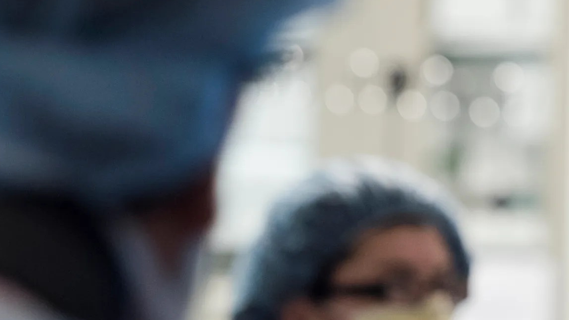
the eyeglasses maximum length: 0.15 m
